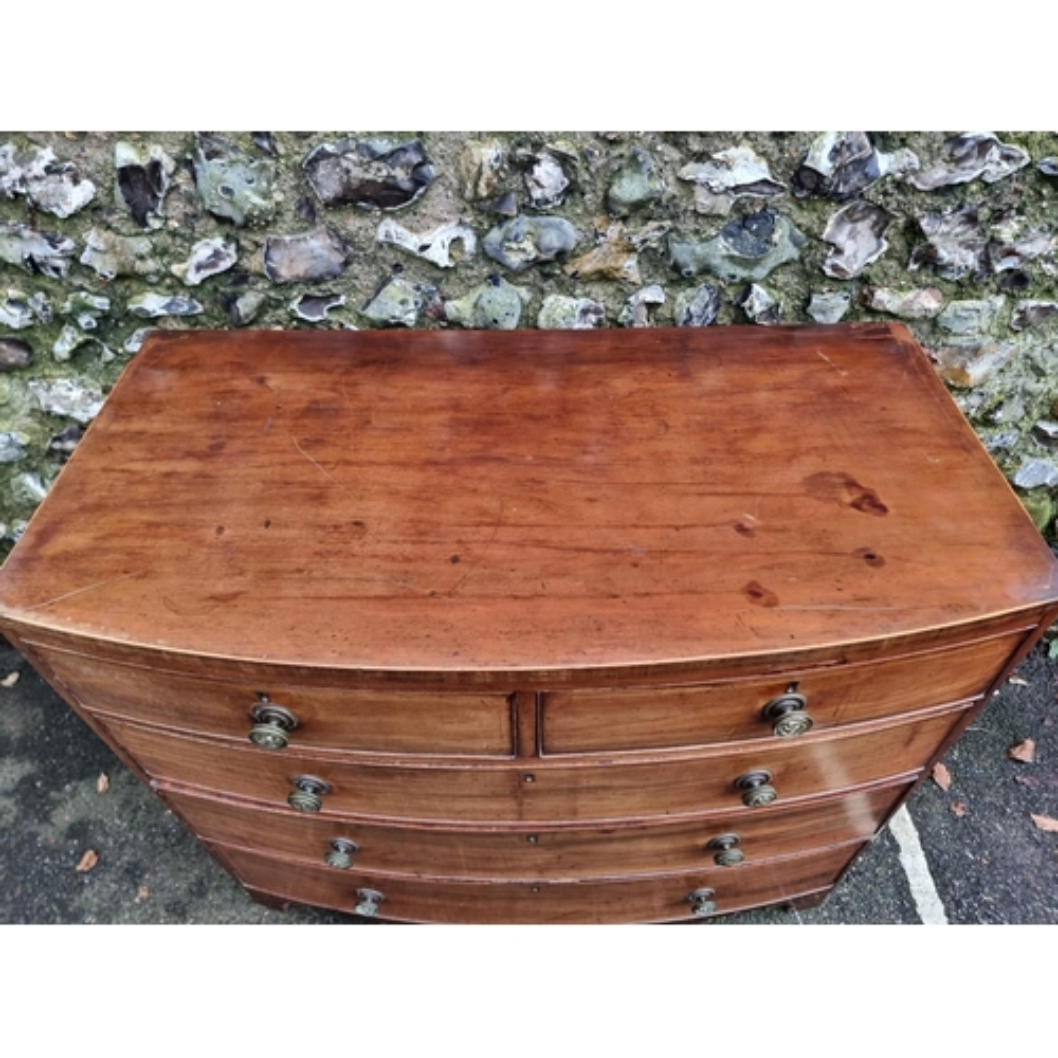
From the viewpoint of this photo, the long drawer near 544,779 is 1.35 metres away.
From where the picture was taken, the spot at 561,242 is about 1.56 metres away.
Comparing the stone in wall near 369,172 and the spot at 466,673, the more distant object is the stone in wall near 369,172.
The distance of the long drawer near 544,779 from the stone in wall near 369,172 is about 0.81 metres.
